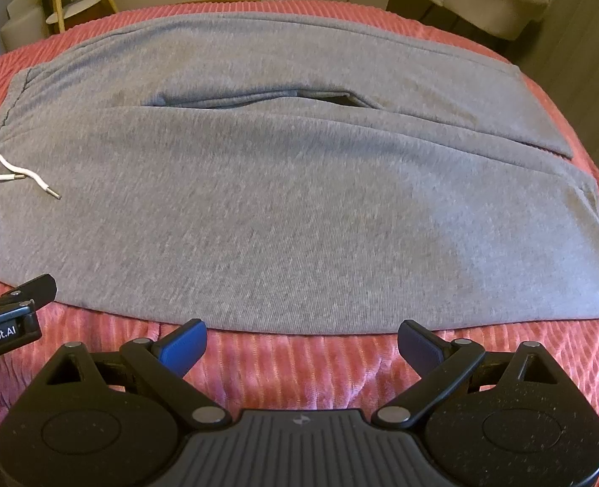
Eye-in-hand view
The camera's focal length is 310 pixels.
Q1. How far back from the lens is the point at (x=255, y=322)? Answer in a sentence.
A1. The depth is 0.215m.

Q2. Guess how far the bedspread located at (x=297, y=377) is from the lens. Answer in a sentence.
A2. The bedspread located at (x=297, y=377) sits about 0.211m away.

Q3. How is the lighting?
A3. Fairly even indoor light.

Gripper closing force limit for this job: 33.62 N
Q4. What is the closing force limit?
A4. The closing force limit is 33.62 N.

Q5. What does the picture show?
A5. A gray garment with white drawstrings lies on a ribbed pinkish-red cover, with black gripper jaws in the foreground.

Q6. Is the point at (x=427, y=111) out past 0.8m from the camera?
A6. No.

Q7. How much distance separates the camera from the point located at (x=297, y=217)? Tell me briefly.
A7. Close to 0.258m.

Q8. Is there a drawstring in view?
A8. Yes, a white one.

